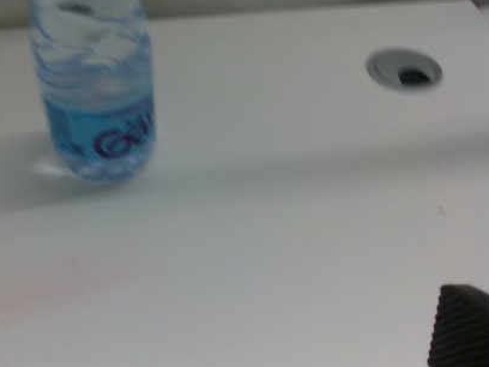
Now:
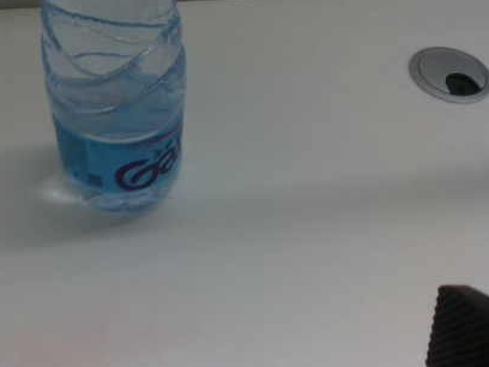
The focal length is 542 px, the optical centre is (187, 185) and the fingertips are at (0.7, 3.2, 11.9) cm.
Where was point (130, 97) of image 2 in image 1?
[103, 75]
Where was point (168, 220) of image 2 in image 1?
[146, 186]
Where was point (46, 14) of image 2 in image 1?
[35, 13]
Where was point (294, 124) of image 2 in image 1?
[259, 111]
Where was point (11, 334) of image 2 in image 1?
[1, 274]
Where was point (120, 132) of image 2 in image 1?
[96, 104]
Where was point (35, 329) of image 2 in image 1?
[22, 271]
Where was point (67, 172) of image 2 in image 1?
[56, 146]
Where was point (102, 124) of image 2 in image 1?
[81, 98]
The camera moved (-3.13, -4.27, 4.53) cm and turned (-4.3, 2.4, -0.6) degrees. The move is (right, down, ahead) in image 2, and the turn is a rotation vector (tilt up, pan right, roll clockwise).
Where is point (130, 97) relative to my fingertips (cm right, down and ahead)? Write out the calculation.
In image 1: (103, 75)
Lens distortion: small
With the camera's turn undone = (103, 75) rotated by (4.3, -2.4, 0.6) degrees = (79, 30)
Parallax in y = 30 − 97 = -67 px
Pixels from centre = 30 − 185 = -155 px
Depth = (focal length × move down − pixels from centre × move ahead) ÷ parallax = (542 × (-4.27) − (-155) × 4.53) ÷ (-67) = (-2314.34 − (-702.15)) ÷ (-67) = -1612.19 ÷ (-67) = 24.1 cm
Right of the camera = (x − centre x) × depth ÷ focal length = (130 − 187) × 24.1 ÷ 542 = -2.5 cm
Down from the camera = (y − centre y) × depth ÷ focal length = (97 − 185) × 24.1 ÷ 542 = -3.9 cm
From the fingertips = (right, down, depth) − fingertips = (-2.5, -3.9, 24.1) − (0.7, 3.2, 11.9) = (-3.2, -7.1, 12.2) cm
Would the fingertips close on that exact spot? no
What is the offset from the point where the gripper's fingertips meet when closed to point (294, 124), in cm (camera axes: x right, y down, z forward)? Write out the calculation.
In image 1: (259, 111)
Lens distortion: small
With the camera's turn undone = (259, 111) rotated by (4.3, -2.4, 0.6) degrees = (238, 70)
Parallax in x = 238 − 294 = -56 px
Pixels from centre = 238 − 187 = 51 px
Depth = (focal length × move right − pixels from centre × move ahead) ÷ parallax = (542 × (-3.13) − 51 × 4.53) ÷ (-56) = (-1696.46 − 231.03) ÷ (-56) = -1927.49 ÷ (-56) = 34.4 cm
Right of the camera = (x − centre x) × depth ÷ focal length = (294 − 187) × 34.4 ÷ 542 = 6.8 cm
Down from the camera = (y − centre y) × depth ÷ focal length = (124 − 185) × 34.4 ÷ 542 = -3.9 cm
From the fingertips = (right, down, depth) − fingertips = (6.8, -3.9, 34.4) − (0.7, 3.2, 11.9) = (6.1, -7.1, 22.5) cm
Would the fingertips close on that exact spot? no
